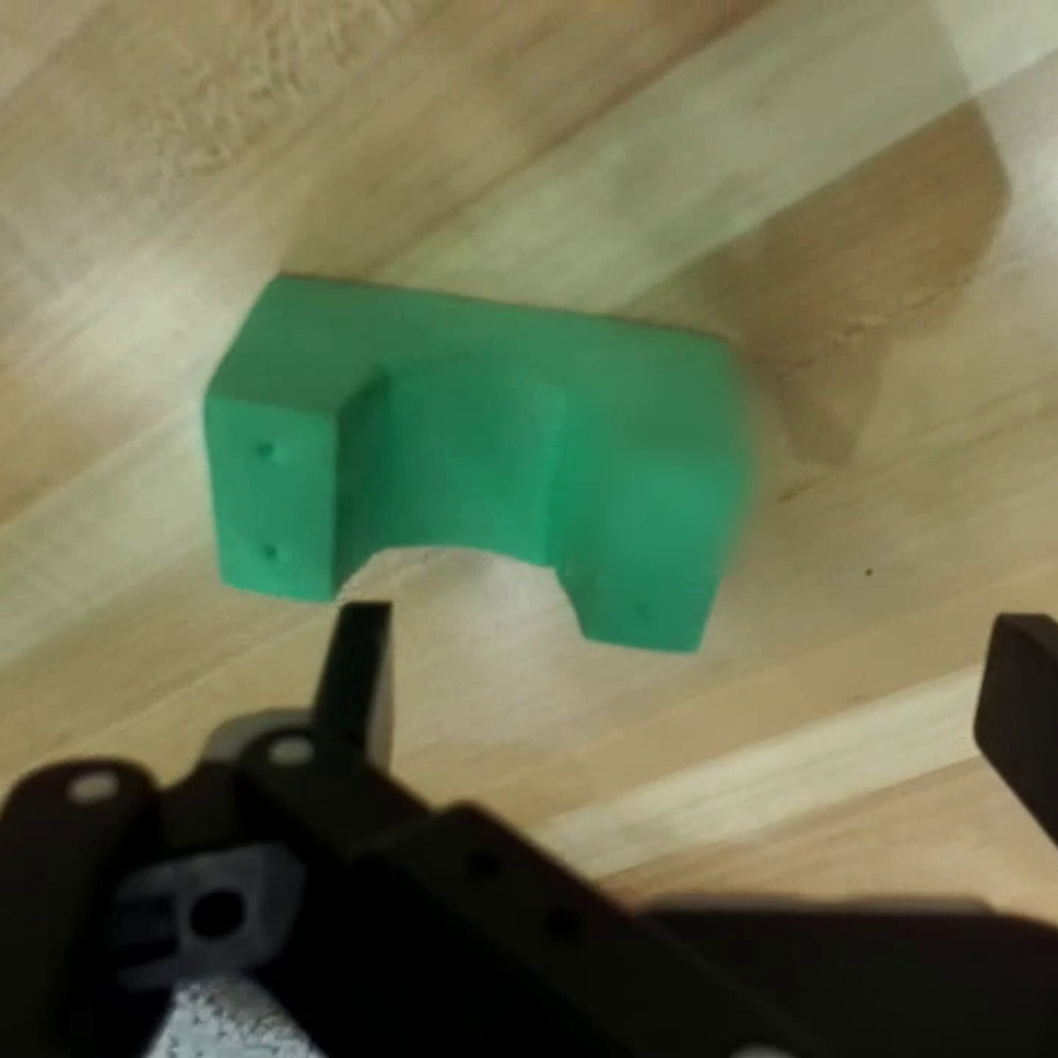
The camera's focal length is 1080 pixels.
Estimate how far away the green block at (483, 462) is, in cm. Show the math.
True span ≈ 7.6 cm
Endpoints: (204, 423), (746, 500)
Apparent span = √((746 - 204)² + (500 - 423)²) = 547 px
Distance from the camera = focal length · true span / apparent span = 1080 · 7.6 / 547 = 15.0 cm
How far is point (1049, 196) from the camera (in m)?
0.157
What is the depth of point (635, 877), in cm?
26.7
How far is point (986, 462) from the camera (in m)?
0.184
